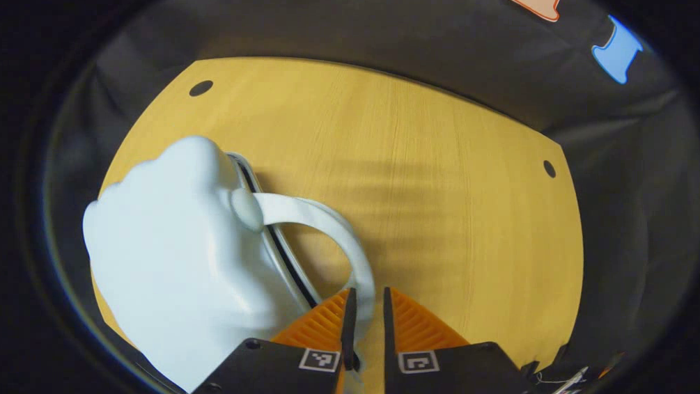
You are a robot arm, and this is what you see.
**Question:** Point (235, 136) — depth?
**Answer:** Approx. 340 mm.

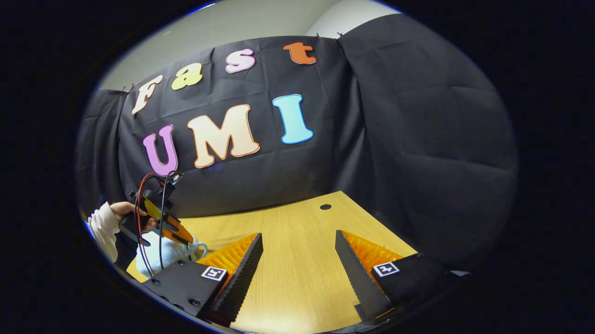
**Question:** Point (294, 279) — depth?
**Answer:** Approx. 317 mm.

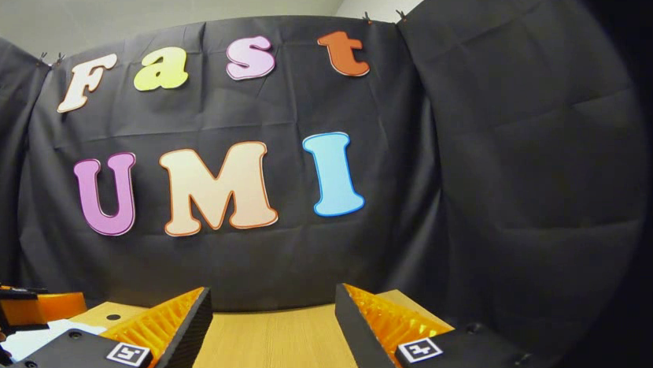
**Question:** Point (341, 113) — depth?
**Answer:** Approx. 889 mm.

